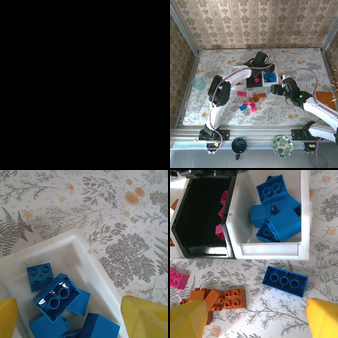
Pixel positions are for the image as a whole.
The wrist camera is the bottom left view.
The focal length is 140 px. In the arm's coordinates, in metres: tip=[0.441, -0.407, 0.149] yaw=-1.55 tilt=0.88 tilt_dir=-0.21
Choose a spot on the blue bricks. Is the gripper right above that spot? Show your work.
Blue bricks: pixel (56, 299)
Going straight down, the gripper lands at: (53, 307)
Error right in the picture: about 0.004 m
Error up in the picture: about 0.009 m
Picture right, in the arm's axes = (cos(yaw), sin(yaw)) = (cos(-1.55), sin(-1.55)) = (0.021, -1.000)
Picture up, in the arm's axes = (-sin(yaw), cos(yaw)) = (1.000, 0.021)
Move = error right * picture right + error up * picture up = 0.004 * (0.021, -1.000) + 0.009 * (1.000, 0.021) = (0.009, -0.004) m
Target = tip + move = (0.441, -0.407) + (0.009, -0.004) = (0.450, -0.411) m
Length of the move = sqrt(0.009^2 + (-0.004)^2) = 0.010 m
Lined up (within 0.02 m)? 0.010 < 0.02, so yes
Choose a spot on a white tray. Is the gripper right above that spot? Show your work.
White tray: pixel (72, 245)
Going straight down, the gripper lands at: (53, 307)
Error right in the picture: about 0.022 m
Error up in the picture: about 0.075 m
Picture right, in the arm's axes = (cos(yaw), sin(yaw)) = (cos(-1.55), sin(-1.55)) = (0.021, -1.000)
Picture up, in the arm's axes = (-sin(yaw), cos(yaw)) = (1.000, 0.021)
Move = error right * picture right + error up * picture up = 0.022 * (0.021, -1.000) + 0.075 * (1.000, 0.021) = (0.075, -0.020) m
Target = tip + move = (0.441, -0.407) + (0.075, -0.020) = (0.516, -0.427) m
Length of the move = sqrt(0.075^2 + (-0.020)^2) = 0.078 m
Lined up (within 0.02 m)? 0.078 >= 0.02, so no
